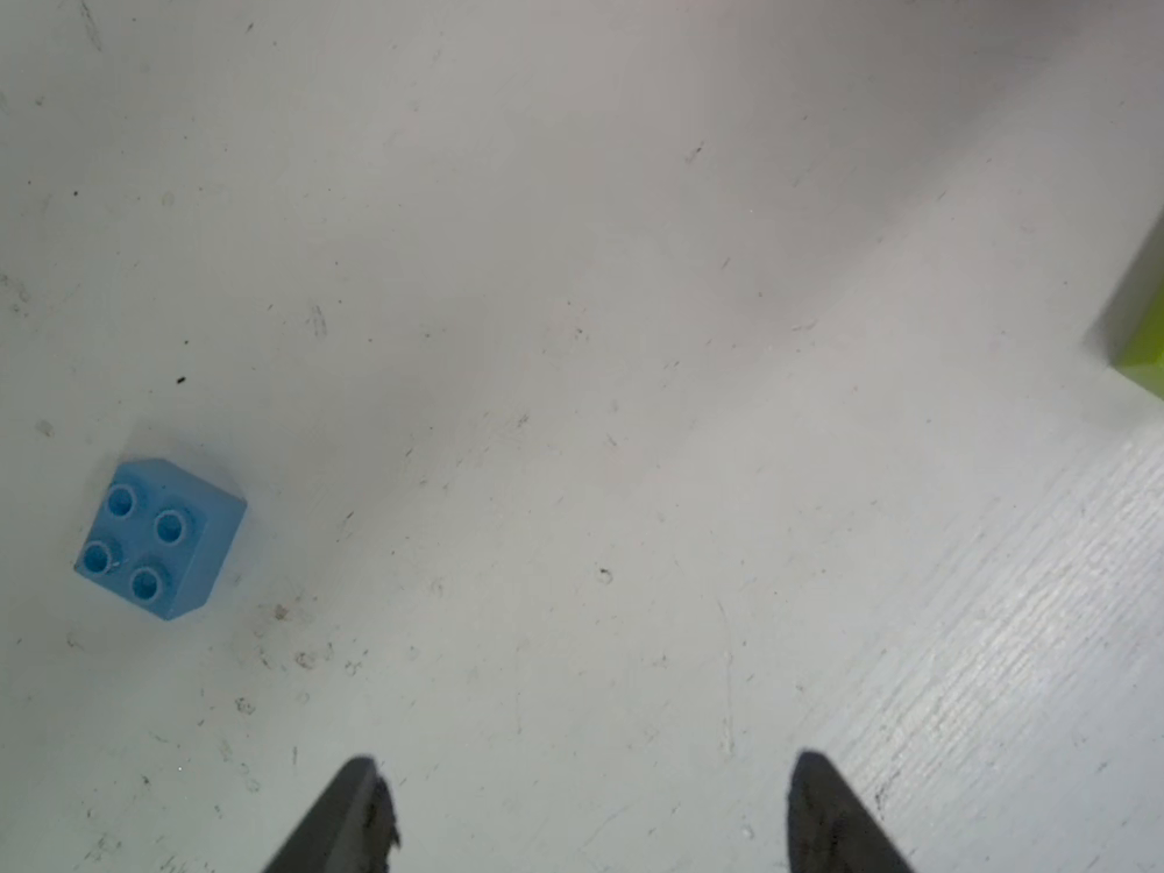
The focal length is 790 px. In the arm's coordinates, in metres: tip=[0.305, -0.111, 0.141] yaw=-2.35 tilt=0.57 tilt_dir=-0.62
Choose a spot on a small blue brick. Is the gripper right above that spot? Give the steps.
Small blue brick: pixel (158, 537)
Spot straight below the gripper: (644, 580)
Offset right in the picture ≈ -0.131 m
Offset up in the picture ≈ 0.014 m
Picture right, in the arm's axes = (cos(yaw), sin(yaw)) = (cos(-2.35), sin(-2.35)) = (-0.703, -0.711)
Picture up, in the arm's axes = (-sin(yaw), cos(yaw)) = (0.711, -0.703)
Move = offset right · picture right + offset up · picture up = -0.131 · (-0.703, -0.711) + 0.014 · (0.711, -0.703) = (0.102, 0.083) m
Goal = tip + move = (0.305, -0.111) + (0.102, 0.083) = (0.407, -0.028) m
Length of the move = √(0.102² + 0.083²) = 0.132 m
Lined up (within 0.02 m)? 0.132 ≥ 0.02, so no
